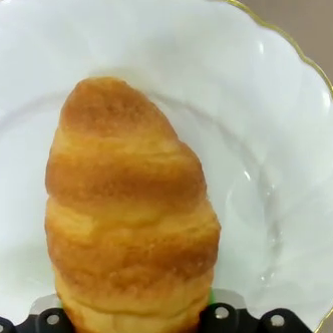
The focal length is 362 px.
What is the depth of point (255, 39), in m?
0.107
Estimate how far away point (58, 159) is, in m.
0.101
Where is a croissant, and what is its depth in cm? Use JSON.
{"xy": [131, 228], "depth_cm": 9.4}
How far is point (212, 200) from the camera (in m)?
0.138
